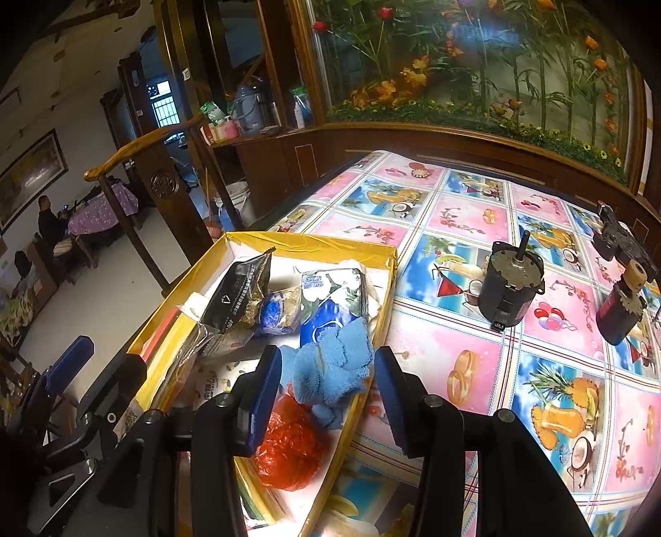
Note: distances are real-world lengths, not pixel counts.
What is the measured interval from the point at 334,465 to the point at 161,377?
0.420 ft

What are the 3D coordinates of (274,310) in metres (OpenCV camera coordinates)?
(-0.048, 0.022, 0.227)

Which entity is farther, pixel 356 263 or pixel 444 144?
pixel 444 144

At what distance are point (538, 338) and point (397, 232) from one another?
0.23 m

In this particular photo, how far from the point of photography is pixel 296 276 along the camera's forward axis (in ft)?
0.98

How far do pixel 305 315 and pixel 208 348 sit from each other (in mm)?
85

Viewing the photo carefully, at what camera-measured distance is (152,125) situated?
2315mm

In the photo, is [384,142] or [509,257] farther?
[384,142]

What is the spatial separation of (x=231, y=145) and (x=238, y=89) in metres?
0.42

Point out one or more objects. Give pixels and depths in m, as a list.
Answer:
- open yellow box (305, 239): 0.295 m
- black snack bag (237, 293): 0.229 m
- red plastic bag (288, 445): 0.138 m
- blue fluffy cloth (334, 367): 0.145 m

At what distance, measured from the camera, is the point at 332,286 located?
20.8 cm

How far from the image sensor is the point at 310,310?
0.694ft

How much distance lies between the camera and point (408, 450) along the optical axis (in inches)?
2.48

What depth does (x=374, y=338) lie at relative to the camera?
0.604 feet

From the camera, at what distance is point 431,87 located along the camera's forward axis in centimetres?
86.9

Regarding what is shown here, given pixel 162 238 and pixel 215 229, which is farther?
pixel 162 238

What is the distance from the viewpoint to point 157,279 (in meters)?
0.73

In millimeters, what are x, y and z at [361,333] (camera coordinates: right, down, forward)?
(22, 31, 159)
